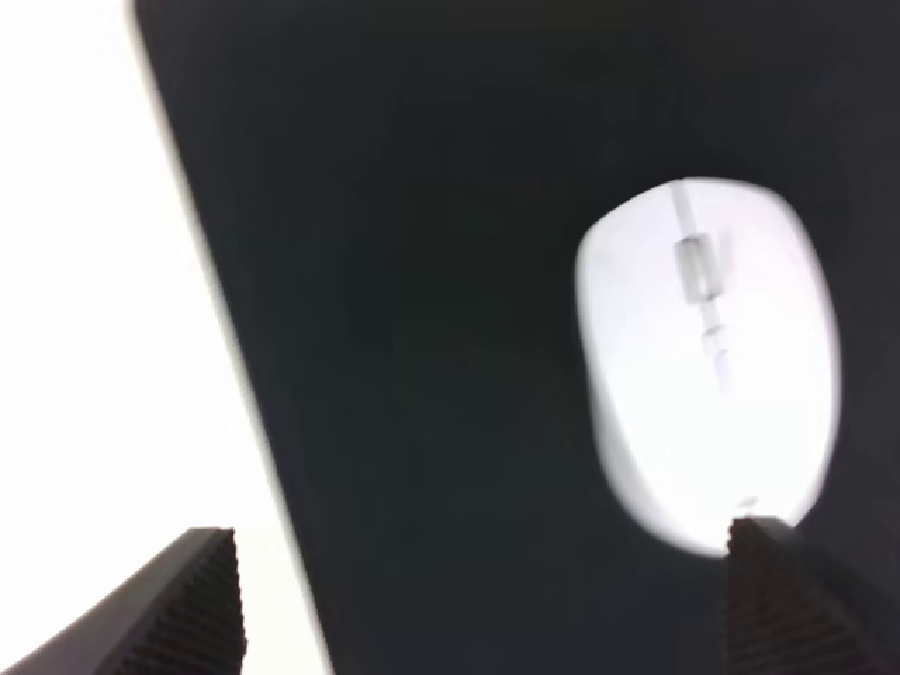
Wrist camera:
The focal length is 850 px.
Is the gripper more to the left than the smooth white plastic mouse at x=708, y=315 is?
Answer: yep
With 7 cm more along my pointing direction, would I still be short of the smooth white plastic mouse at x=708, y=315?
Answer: yep
